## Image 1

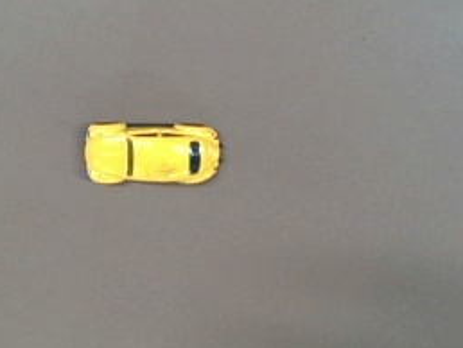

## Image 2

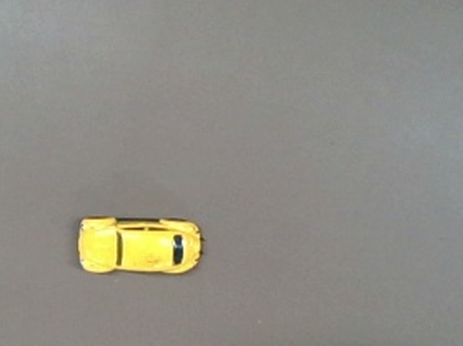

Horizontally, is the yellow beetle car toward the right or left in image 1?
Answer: left
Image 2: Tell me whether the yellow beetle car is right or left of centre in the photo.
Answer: left
